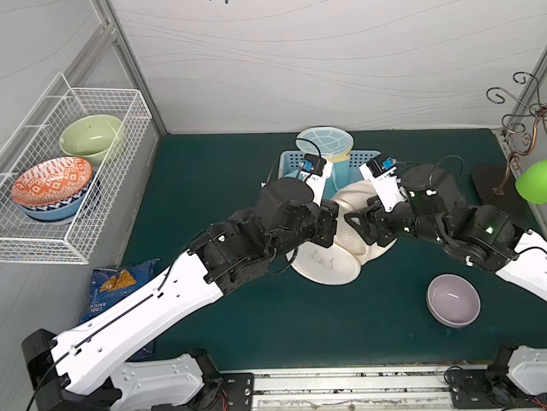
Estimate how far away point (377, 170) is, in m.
0.597
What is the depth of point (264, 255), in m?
0.490
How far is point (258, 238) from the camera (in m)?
0.503
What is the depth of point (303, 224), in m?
0.498
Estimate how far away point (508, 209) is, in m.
1.028
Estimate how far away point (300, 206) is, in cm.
48.9
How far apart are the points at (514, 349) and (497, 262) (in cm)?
31.8
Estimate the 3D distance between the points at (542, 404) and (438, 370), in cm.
20.2
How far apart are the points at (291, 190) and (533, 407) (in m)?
0.693
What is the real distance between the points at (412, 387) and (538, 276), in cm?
46.6
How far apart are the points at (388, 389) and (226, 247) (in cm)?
53.8
